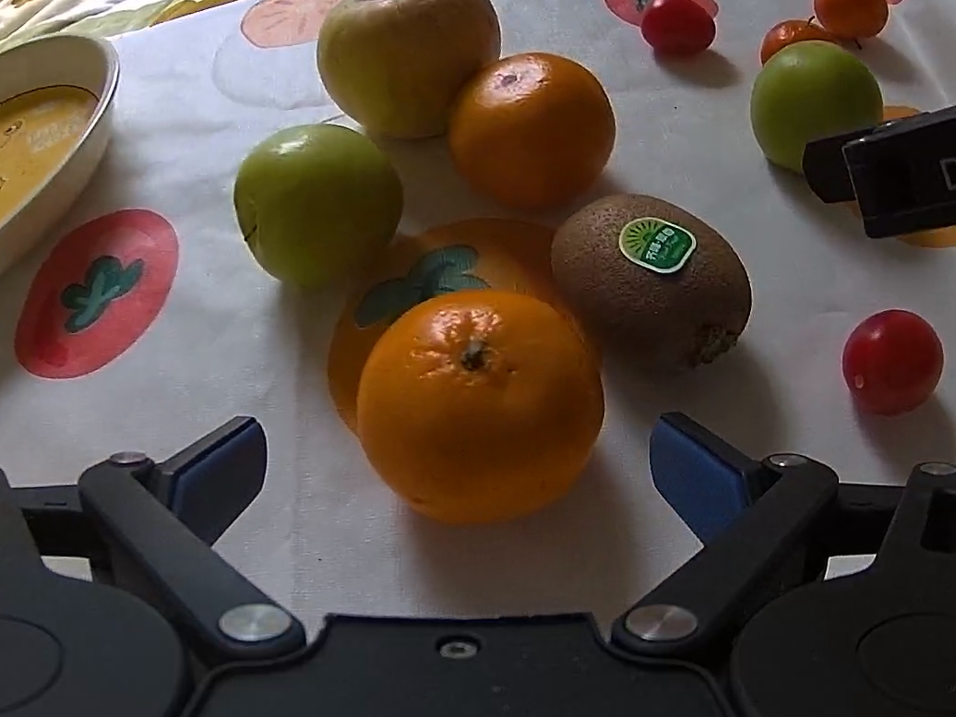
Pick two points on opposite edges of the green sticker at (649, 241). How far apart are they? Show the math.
True size ≈ 2.1 cm
Edges: (621, 229), (688, 258)
Apparent size = √((688 - 621)² + (258 - 229)²) = 73 px
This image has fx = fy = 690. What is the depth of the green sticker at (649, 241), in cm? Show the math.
Distance = focal length · true size / apparent size = 690 · 2.1 / 73 = 19.8 cm
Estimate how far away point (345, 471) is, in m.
0.19
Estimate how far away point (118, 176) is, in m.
0.29
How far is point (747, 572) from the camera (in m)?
0.07
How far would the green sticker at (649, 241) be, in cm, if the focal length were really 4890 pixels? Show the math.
Distance = focal length · true size / apparent size = 4890 · 2.1 / 73 = 140.7 cm
